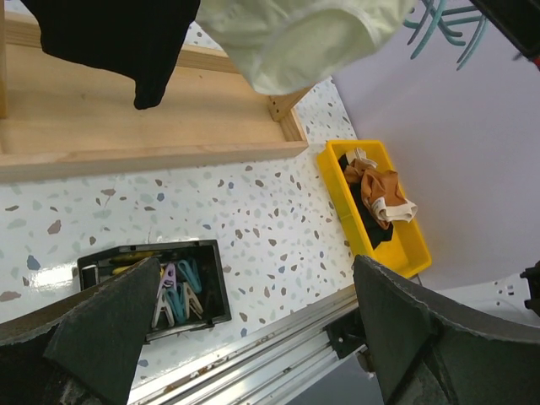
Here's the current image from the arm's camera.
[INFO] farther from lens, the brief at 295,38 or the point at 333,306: the point at 333,306
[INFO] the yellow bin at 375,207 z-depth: 76.9 cm
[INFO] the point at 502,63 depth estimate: 71.8 cm
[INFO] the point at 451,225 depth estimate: 84.0 cm
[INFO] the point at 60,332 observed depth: 7.6 cm
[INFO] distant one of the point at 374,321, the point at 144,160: the point at 144,160
